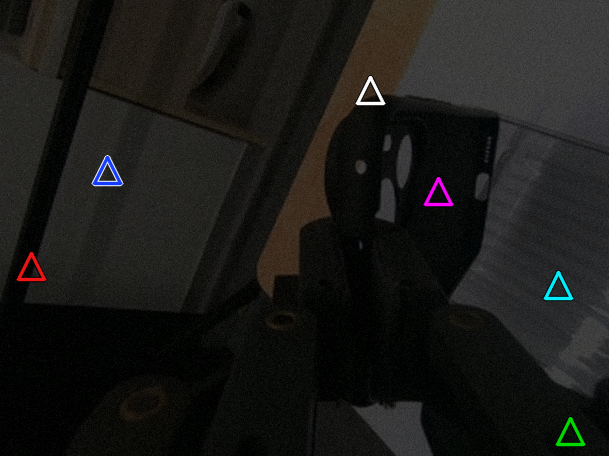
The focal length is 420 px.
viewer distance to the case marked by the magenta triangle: 15.2 centimeters.
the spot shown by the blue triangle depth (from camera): 124.7 centimeters.
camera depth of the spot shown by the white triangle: 40.3 centimeters.
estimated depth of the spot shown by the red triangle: 96.4 centimeters.
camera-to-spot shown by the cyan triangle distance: 24.9 centimeters.
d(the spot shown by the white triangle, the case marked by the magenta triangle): 27.8 centimeters.
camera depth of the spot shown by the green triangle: 4.8 centimeters.
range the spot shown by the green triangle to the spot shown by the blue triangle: 136.2 centimeters.
